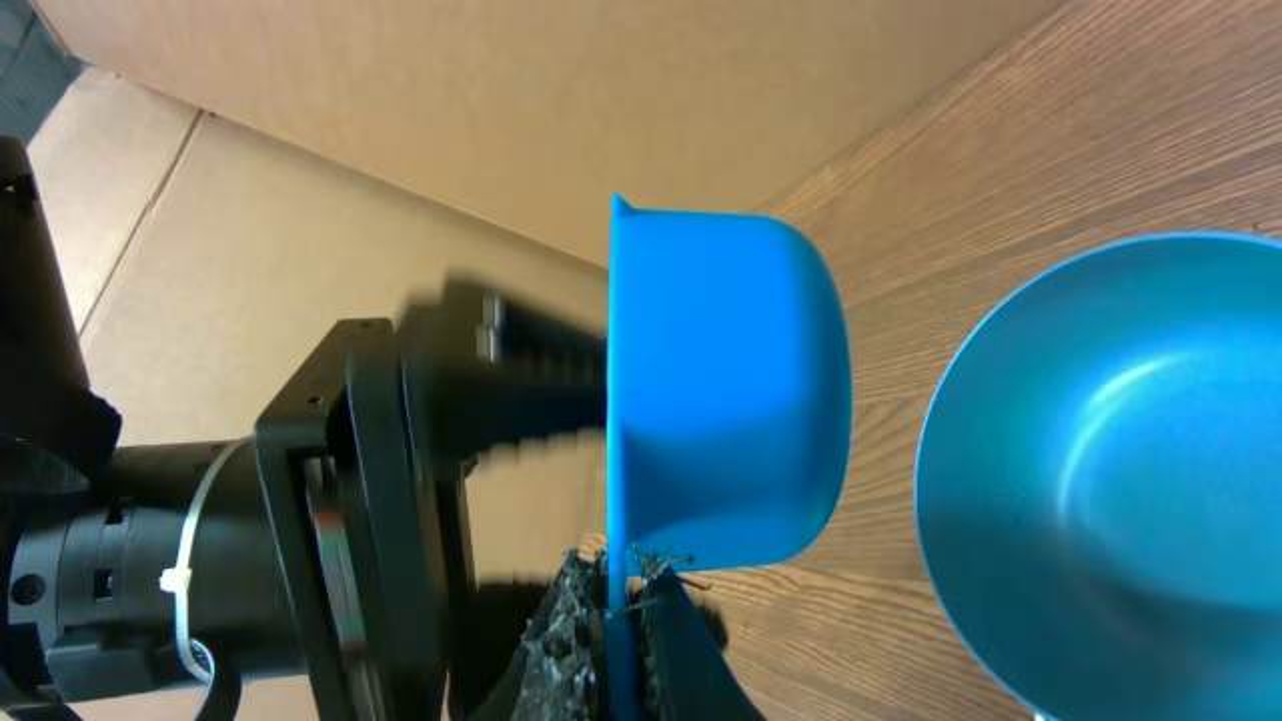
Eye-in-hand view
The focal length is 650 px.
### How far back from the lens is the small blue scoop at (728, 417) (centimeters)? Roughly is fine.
Close to 10 centimeters.

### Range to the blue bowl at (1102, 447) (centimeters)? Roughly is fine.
That's 28 centimeters.

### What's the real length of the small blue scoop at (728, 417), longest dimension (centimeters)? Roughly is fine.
That's around 6 centimeters.

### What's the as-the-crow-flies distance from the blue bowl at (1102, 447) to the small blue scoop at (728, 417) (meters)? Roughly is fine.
It's about 0.27 meters.

